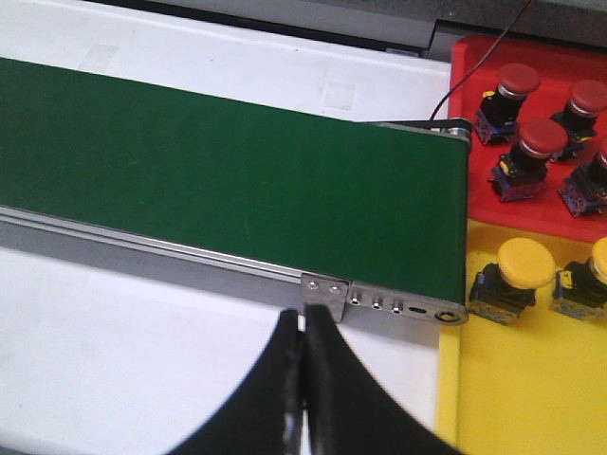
Would the gripper still be short of the yellow tray at <524, 384> after advancing 30 centimeters in the direction it points?
no

Which way to the yellow button at <525, 263> from the tool tip, left or right?
right

Looking at this wrist-camera photo, should the end effector go up or down to be pointed right at the yellow tray at <524, 384>?
down

